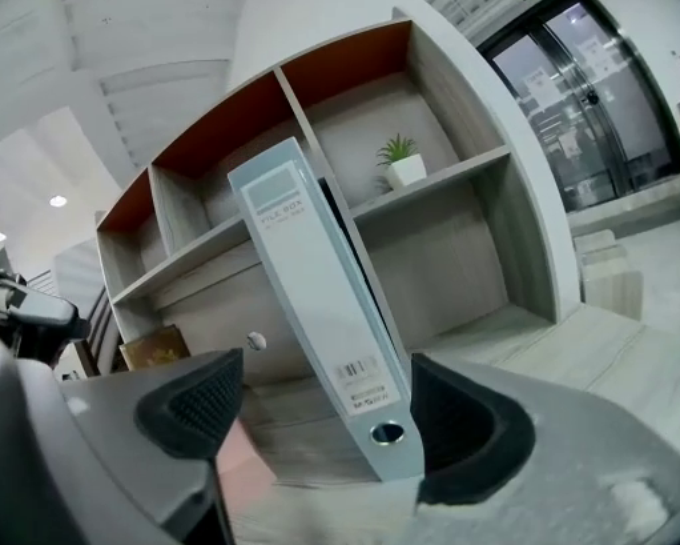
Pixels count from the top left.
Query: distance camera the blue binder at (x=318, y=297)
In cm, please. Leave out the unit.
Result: 12.8
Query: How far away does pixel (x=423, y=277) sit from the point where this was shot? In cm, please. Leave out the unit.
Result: 36.8
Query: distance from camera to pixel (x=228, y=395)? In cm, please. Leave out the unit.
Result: 6.9
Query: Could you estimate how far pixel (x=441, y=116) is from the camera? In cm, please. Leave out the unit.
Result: 30.0
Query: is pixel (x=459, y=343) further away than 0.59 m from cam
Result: No
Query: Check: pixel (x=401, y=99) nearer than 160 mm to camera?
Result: No
